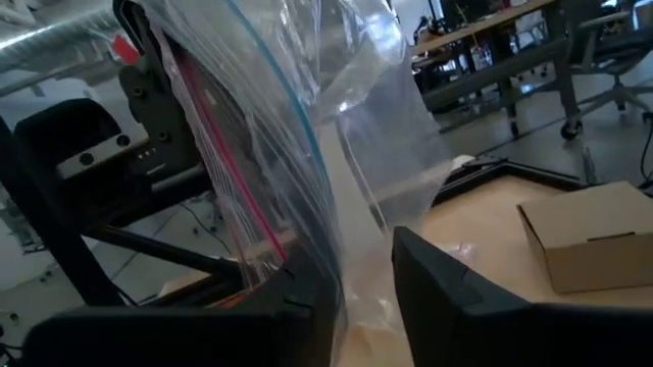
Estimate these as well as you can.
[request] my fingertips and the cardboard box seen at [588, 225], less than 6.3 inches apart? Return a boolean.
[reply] False
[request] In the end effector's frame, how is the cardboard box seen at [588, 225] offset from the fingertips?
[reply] Right: 9.1 inches, down: 3.5 inches, forward: 7.0 inches
